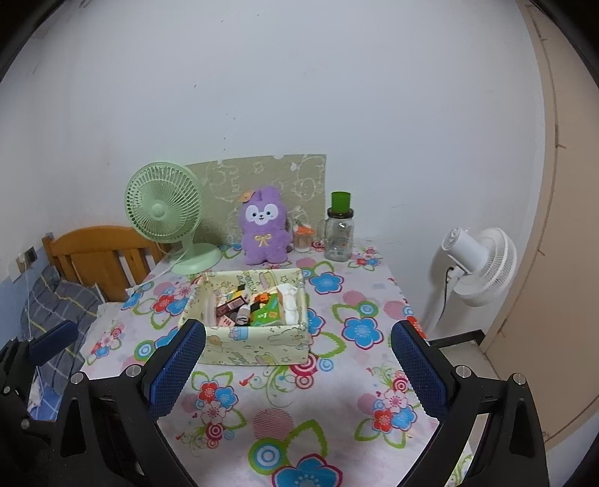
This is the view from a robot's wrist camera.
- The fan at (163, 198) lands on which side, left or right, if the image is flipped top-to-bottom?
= left
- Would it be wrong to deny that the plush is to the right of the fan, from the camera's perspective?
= yes
